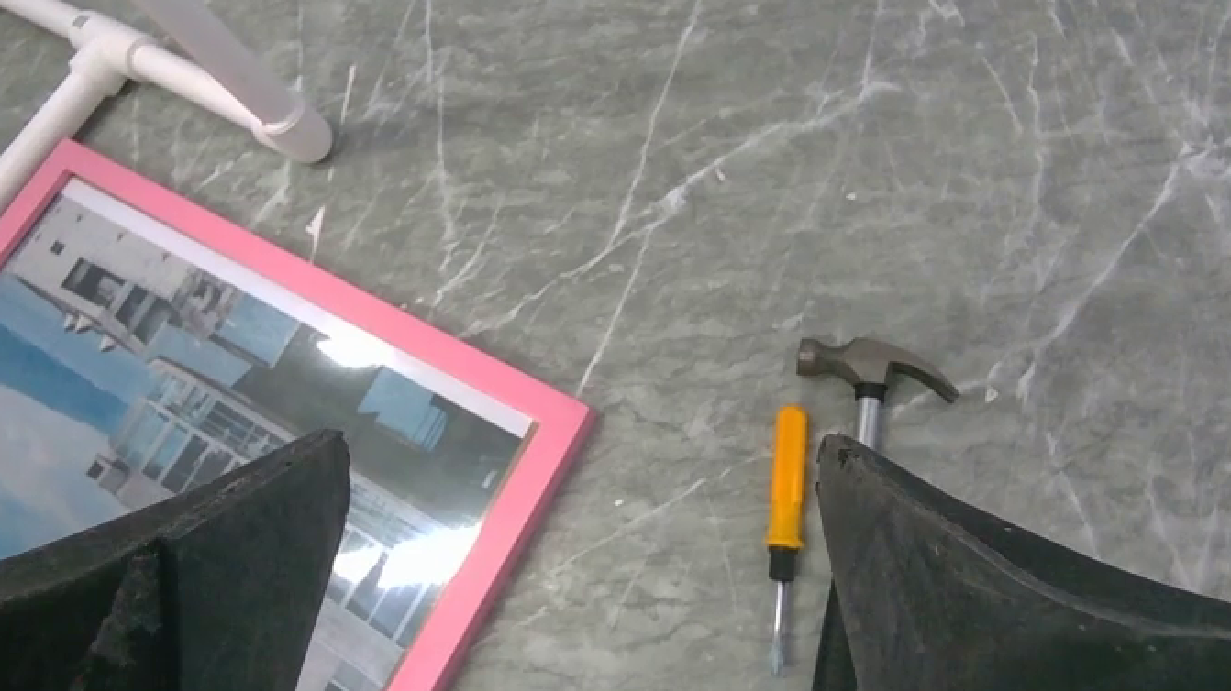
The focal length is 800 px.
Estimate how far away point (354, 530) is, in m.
0.43
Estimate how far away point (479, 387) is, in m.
0.44
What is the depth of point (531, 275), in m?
0.48
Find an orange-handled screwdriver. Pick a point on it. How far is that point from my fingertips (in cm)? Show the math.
Where the fingertips would meet: at (579, 448), depth: about 14.9 cm
Orange-handled screwdriver: at (782, 539), depth: about 38.7 cm
Ahead = object depth - fingertip depth = 38.7 - 14.9 = 23.8 cm
Right of the fingertips: about 8.9 cm
Down from the fingertips: about 7.5 cm
Straight-line distance = sqrt(ahead^2 + right^2 + down^2) = sqrt(23.8^2 + 8.9^2 + 7.5^2) = 26.5 cm
